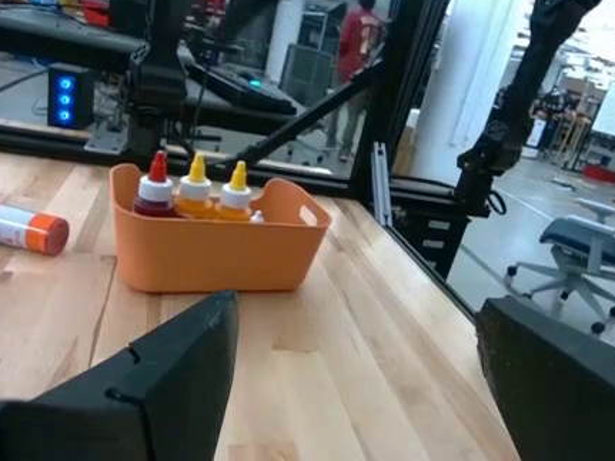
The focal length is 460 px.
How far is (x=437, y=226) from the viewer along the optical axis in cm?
102.0

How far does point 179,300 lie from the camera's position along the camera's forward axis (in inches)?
17.34

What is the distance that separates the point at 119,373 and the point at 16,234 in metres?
0.444

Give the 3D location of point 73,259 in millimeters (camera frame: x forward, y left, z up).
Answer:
(458, 230, -28)

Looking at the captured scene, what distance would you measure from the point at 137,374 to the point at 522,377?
68 mm

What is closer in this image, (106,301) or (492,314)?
(492,314)

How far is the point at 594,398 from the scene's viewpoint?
0.220 feet

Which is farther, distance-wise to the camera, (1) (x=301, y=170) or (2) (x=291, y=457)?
(1) (x=301, y=170)

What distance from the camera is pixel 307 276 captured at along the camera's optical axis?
1.706 feet

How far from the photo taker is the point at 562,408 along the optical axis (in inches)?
2.91

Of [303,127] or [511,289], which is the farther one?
[511,289]

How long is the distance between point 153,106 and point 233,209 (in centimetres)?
28.2

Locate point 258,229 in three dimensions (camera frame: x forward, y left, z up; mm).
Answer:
(428, 44, 1)

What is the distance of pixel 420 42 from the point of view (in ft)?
2.353

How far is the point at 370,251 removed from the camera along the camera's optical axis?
60.5 cm

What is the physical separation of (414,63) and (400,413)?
22.03 inches

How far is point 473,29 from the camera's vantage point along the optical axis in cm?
292.3

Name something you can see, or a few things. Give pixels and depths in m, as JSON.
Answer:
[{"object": "orange-labelled bottle", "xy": [2, 224], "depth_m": 0.435}, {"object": "tray", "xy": [217, 241], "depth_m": 0.422}]
